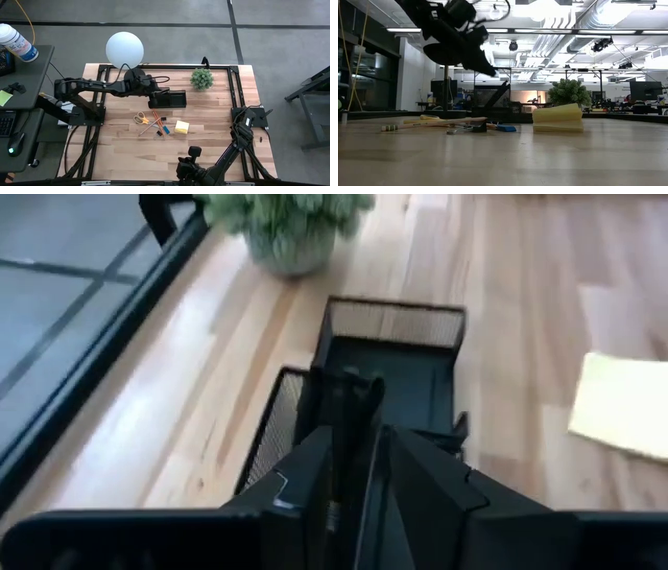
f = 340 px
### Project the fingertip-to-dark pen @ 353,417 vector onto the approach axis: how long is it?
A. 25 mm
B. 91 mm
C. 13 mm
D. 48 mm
D

